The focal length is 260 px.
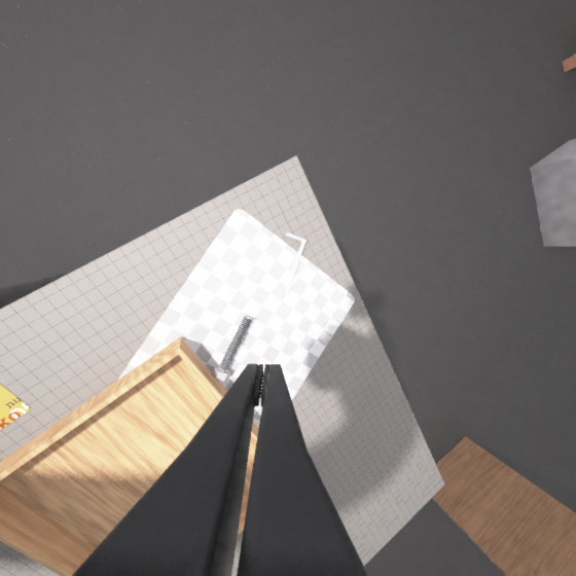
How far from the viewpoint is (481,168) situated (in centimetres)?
150.7

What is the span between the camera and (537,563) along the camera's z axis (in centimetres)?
124.3

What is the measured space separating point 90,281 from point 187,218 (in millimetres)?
113

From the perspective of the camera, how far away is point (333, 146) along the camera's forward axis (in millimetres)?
1177

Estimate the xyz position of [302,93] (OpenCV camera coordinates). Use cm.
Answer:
(6.2, -81.0, 109.4)

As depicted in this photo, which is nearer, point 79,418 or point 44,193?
point 79,418

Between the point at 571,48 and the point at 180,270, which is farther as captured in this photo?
the point at 571,48

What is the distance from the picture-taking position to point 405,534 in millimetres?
1789

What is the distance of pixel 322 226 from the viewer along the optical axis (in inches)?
13.28

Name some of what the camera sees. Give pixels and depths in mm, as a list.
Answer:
- hex key [297, 258]: 328 mm
- bolt [222, 367]: 305 mm
- tray [106, 459]: 288 mm

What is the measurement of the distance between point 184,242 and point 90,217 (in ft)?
2.858

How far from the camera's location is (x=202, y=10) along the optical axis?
0.929m

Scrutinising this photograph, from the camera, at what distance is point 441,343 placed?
5.308ft

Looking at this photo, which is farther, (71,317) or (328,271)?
(328,271)

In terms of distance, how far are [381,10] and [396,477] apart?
1.712 meters

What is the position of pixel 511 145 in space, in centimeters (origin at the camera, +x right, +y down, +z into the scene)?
(132.7, -84.5, 156.1)

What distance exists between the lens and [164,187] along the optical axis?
0.974 meters

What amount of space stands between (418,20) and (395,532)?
1894 mm
